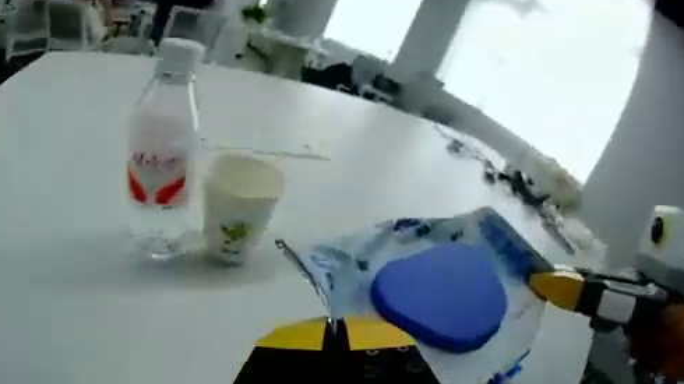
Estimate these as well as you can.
Vertical direction in the photo, the paper cup to the bottle: up.
For horizontal centring in the image, the bottle has to move to the right.
